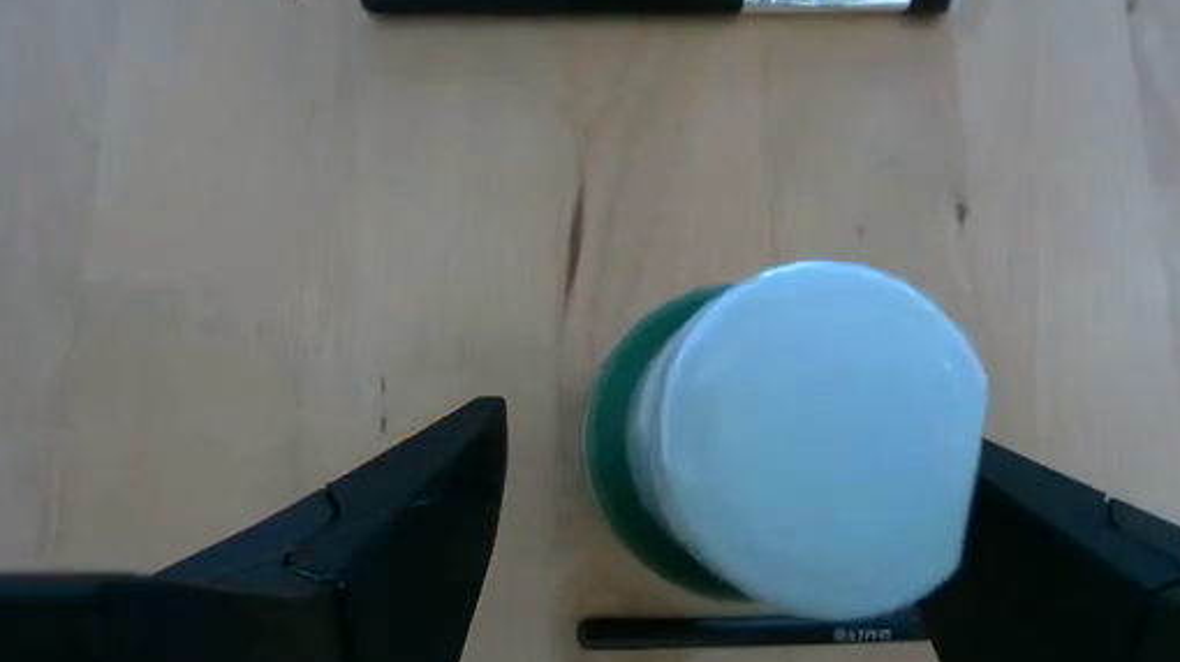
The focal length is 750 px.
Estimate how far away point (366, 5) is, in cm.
15.9
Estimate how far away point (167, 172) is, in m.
0.152
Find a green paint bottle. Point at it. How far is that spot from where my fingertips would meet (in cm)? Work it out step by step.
Where the fingertips would meet: pixel (687, 432), depth ≈ 11.0 cm
Green paint bottle: pixel (799, 445), depth ≈ 5.6 cm
Ahead = object depth - fingertip depth = 5.6 - 11.0 = -5.4 cm
Right of the fingertips ≈ 0.4 cm
Down from the fingertips ≈ -0.8 cm
Distance = √(ahead² + right² + down²) = √((-5.4)² + 0.4² + (-0.8)²) = 5.5 cm
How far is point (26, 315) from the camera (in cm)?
14.4
